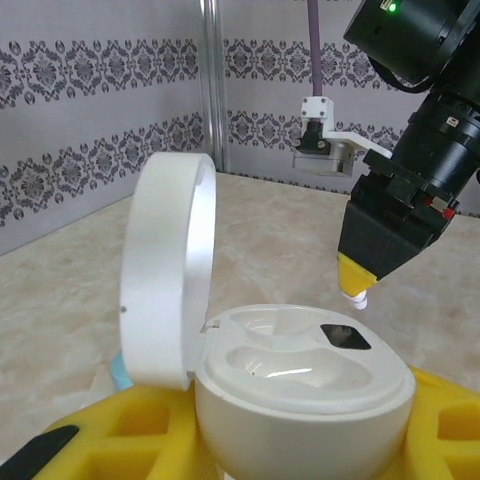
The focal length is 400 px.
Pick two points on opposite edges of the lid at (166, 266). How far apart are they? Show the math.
Real span ~ 3.7 cm
Opposite edges: (153, 384), (179, 153)
Span in the image = sqrt((179 - 153)**2 + (384 - 153)**2) = 232 px
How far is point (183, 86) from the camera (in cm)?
73.6
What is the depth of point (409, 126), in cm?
26.9
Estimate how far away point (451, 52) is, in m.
0.235
